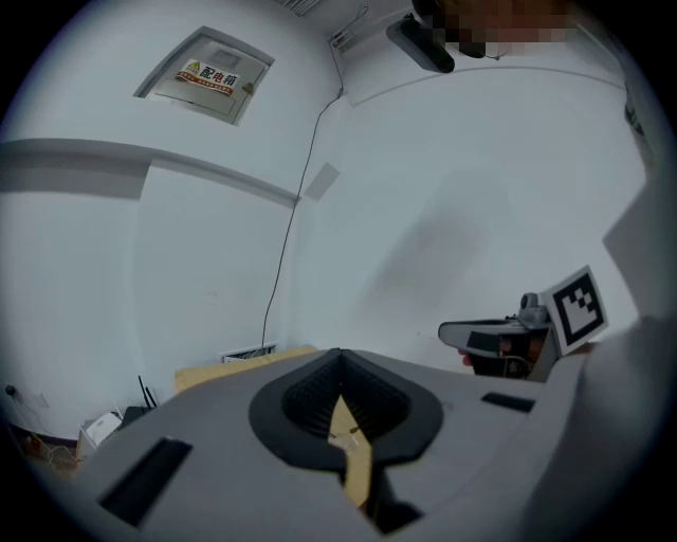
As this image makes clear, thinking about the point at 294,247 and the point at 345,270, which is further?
the point at 294,247

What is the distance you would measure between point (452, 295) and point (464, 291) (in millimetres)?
39

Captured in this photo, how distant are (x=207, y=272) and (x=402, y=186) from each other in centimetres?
83.2

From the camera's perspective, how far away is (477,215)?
1.214ft

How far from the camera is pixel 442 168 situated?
0.43 metres

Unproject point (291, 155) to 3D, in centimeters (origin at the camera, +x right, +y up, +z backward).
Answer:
(-23.9, 57.9, -69.1)

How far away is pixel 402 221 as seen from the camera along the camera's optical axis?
0.53m

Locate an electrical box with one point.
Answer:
(212, 69)

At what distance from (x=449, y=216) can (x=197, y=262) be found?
0.91 meters

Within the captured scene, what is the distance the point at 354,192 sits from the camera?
2.238 feet

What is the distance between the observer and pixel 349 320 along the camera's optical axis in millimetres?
660

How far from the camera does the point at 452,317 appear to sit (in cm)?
40.8

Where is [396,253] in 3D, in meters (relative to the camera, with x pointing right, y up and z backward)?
(0.204, 0.055, -0.545)

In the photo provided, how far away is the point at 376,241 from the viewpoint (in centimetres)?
60.0

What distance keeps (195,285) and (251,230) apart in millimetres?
333

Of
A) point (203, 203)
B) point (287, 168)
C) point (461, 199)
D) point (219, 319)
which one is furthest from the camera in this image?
point (287, 168)

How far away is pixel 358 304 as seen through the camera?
636mm
